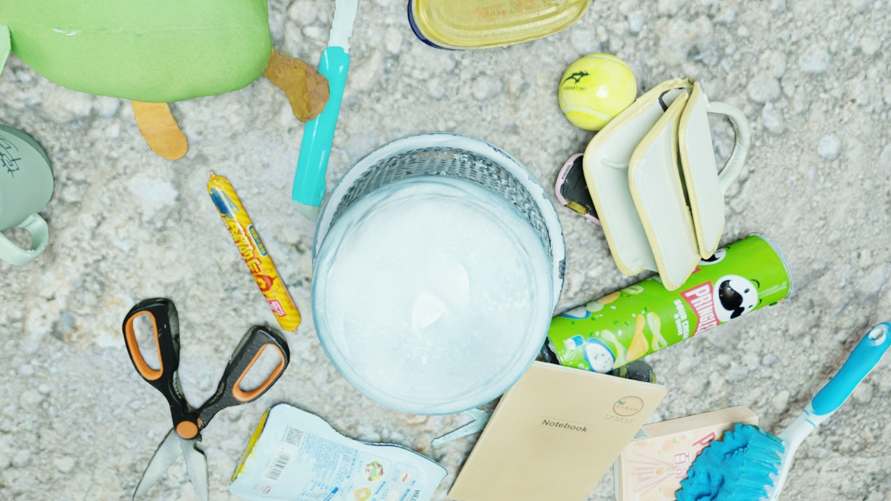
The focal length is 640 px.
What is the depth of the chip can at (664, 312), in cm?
61.4
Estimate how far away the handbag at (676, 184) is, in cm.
56.1
